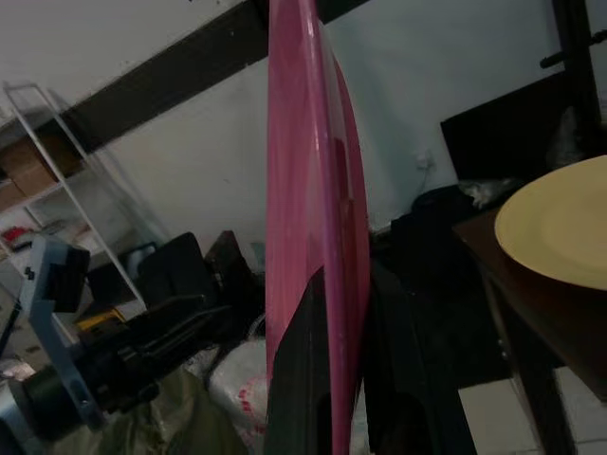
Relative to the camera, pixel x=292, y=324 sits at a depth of 7.8 cm.
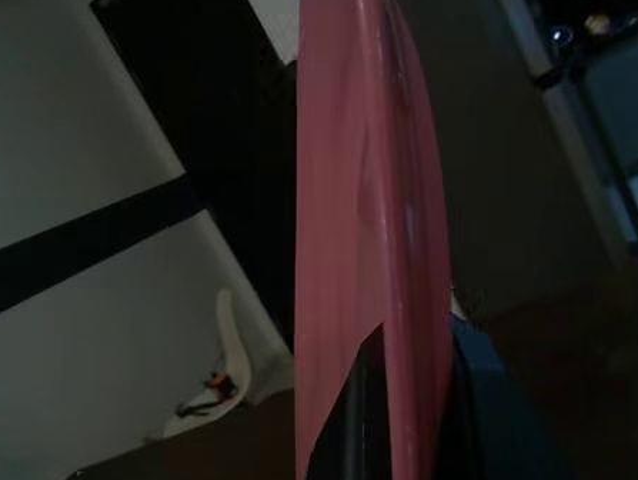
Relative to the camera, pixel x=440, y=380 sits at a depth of 7.9 cm.
